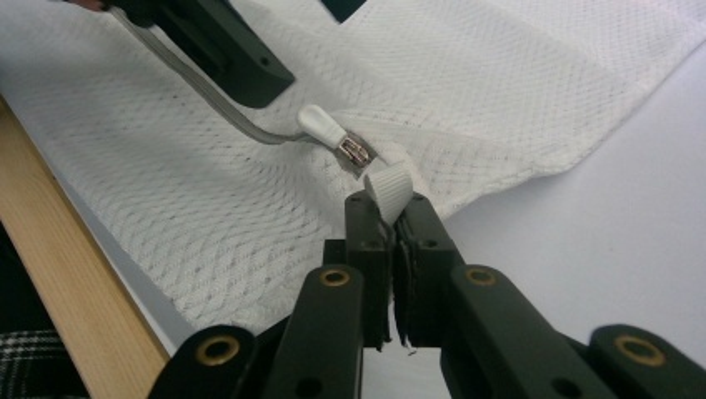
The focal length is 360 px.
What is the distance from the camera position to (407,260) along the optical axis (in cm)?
8.2

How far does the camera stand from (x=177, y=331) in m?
0.14

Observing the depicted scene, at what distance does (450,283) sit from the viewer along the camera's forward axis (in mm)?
72

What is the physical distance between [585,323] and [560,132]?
0.380ft

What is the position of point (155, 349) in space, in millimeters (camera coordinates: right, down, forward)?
(-85, 65, 156)

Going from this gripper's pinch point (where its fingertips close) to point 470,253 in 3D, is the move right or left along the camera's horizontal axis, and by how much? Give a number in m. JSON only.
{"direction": "right", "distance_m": 0.049}

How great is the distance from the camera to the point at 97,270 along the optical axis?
173 millimetres

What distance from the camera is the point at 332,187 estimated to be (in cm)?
14.7

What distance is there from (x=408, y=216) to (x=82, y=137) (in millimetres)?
203

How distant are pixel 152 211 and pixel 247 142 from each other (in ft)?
0.20

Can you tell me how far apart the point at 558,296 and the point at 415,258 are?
0.12 meters

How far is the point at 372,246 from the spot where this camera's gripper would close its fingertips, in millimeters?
30

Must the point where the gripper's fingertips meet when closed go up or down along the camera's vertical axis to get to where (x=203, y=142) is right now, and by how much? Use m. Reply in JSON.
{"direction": "up", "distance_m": 0.041}

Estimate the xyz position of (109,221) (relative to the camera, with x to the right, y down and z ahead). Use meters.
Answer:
(-0.116, 0.010, 0.172)

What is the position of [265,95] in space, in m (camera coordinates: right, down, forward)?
(-0.039, -0.047, 0.162)

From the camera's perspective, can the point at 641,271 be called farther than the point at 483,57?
No

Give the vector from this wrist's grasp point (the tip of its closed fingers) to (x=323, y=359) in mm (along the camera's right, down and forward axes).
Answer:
(-13, 16, -59)

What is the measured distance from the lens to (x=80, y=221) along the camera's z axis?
0.598 feet

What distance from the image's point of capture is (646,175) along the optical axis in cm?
20.5

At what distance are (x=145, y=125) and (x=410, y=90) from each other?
0.16 metres

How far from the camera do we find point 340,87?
0.735 ft

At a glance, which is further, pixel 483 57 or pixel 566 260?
pixel 483 57

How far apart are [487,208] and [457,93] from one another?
0.09 metres

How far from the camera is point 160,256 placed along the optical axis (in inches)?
6.24

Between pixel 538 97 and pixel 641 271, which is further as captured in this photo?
pixel 538 97
